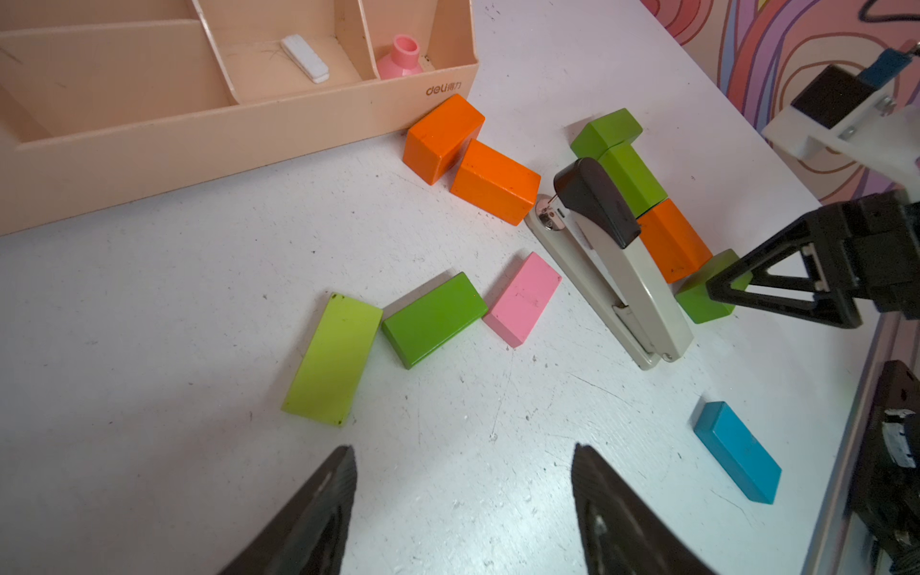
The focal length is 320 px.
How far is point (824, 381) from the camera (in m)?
0.304
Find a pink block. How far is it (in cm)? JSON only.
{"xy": [519, 308], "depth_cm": 20.9}
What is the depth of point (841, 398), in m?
0.303
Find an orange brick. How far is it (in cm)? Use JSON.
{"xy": [439, 138], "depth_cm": 22.2}
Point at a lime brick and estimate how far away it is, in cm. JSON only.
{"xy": [704, 310], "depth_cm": 26.8}
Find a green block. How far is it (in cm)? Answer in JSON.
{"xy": [419, 328], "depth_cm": 18.4}
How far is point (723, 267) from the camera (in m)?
0.259
